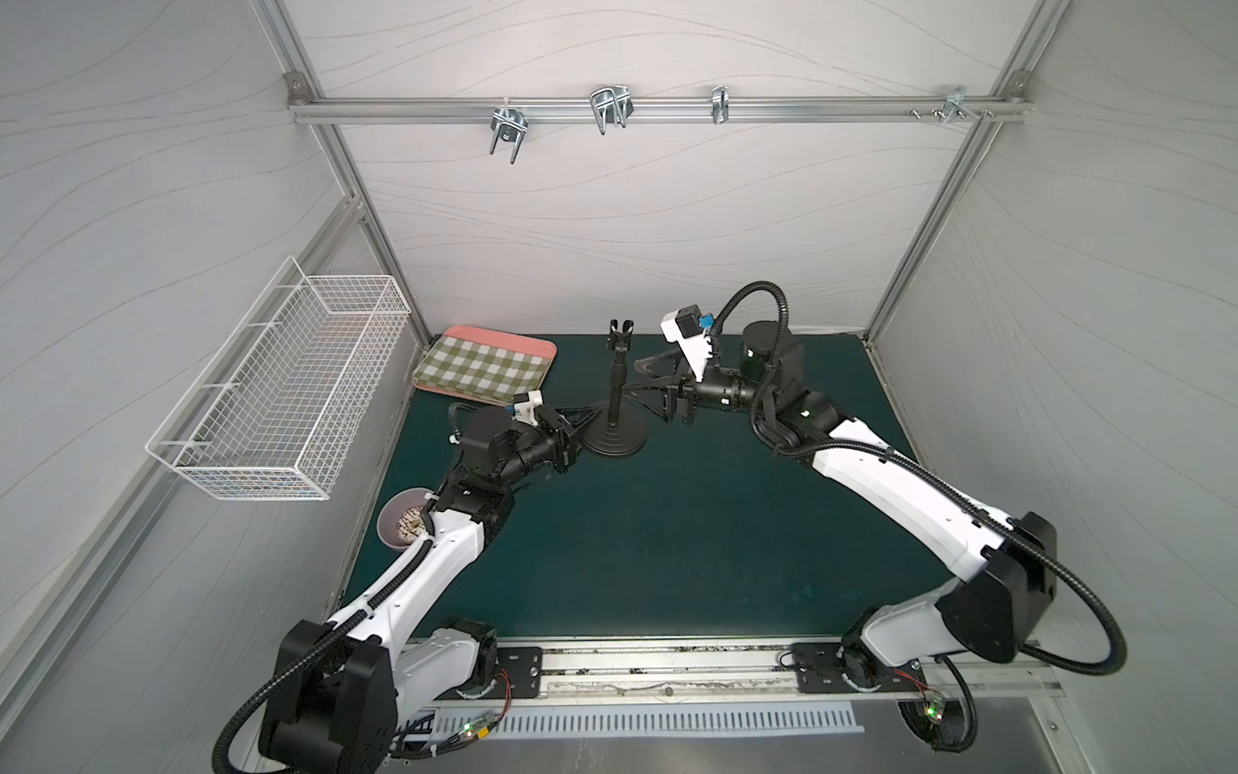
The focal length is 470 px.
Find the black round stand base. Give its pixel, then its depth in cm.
(607, 442), 72.4 cm
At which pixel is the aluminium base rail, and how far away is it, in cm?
(569, 676), 76.8 cm
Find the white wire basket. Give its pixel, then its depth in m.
(283, 406), 0.704 m
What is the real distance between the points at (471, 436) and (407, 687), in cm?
27.1
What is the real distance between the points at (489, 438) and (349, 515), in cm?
55.6
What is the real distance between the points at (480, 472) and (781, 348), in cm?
40.7
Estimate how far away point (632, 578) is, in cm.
85.8
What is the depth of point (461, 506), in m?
0.60
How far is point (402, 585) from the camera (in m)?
0.47
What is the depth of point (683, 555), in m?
0.88
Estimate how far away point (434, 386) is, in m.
1.13
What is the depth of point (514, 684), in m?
0.75
